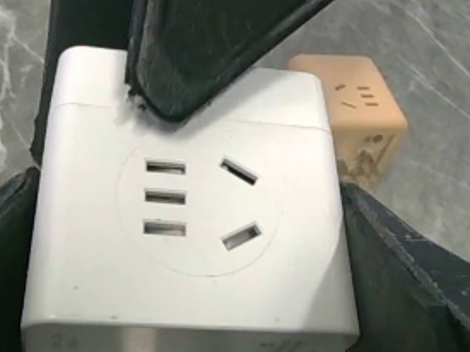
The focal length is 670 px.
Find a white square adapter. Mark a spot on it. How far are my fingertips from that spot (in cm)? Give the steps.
Where the fingertips would meet: at (193, 195), depth ≈ 14.9 cm
White square adapter: at (190, 248), depth ≈ 11.8 cm
Ahead = object depth − fingertip depth = 11.8 − 14.9 = -3.1 cm
Right of the fingertips ≈ 0.1 cm
Down from the fingertips ≈ 0.6 cm
Distance = √(ahead² + right² + down²) = √((-3.1)² + 0.1² + 0.6²) = 3.2 cm
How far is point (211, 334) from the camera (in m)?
0.114
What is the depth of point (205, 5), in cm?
12.9
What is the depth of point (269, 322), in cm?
11.4
